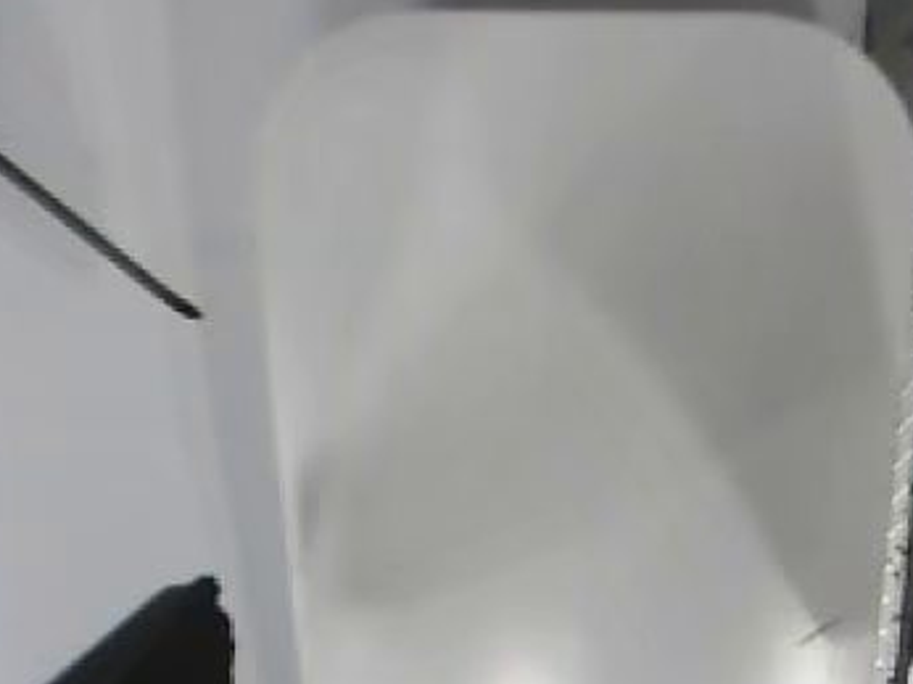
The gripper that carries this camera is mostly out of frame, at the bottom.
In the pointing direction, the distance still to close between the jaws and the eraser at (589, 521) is 21 millimetres.
